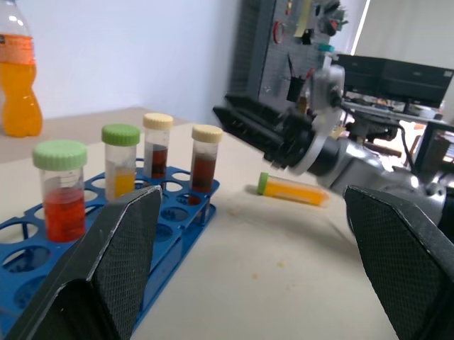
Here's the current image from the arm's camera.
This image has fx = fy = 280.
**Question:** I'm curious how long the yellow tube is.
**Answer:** 10.9cm

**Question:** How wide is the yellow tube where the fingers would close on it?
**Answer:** 2.9cm

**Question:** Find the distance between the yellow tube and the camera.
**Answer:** 43.9cm

